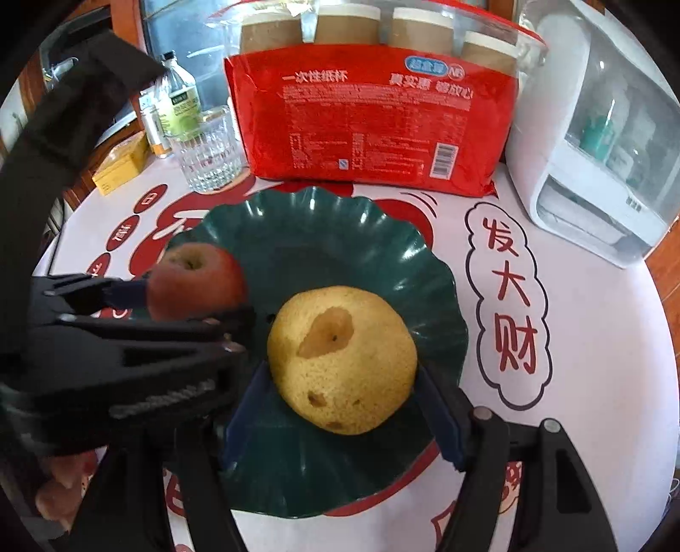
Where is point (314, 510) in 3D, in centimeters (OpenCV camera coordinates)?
(-1.3, 10.5, 9.2)

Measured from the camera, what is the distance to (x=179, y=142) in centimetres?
20.9

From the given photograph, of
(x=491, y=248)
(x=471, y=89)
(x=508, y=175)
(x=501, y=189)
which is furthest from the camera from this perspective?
(x=508, y=175)

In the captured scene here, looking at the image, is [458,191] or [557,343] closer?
[557,343]

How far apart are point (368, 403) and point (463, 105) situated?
0.237 meters

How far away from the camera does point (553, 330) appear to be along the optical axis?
0.548 feet

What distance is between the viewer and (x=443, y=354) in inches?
5.38

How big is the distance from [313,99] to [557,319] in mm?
289

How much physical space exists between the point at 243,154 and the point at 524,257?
1.127ft

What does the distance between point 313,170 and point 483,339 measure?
22.3 centimetres

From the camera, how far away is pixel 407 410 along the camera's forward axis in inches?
4.96

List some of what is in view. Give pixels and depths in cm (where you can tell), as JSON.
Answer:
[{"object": "white dispenser", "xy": [595, 140]}, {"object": "yellow pear", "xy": [342, 359], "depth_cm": 9.0}]

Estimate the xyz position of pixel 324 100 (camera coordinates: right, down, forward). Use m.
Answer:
(-0.015, -0.165, 0.178)

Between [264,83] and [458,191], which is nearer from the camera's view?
[264,83]

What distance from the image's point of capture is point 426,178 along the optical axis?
0.241m

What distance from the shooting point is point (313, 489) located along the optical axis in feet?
0.338

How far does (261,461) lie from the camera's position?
11.6 cm

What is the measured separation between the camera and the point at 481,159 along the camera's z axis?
8.23 inches
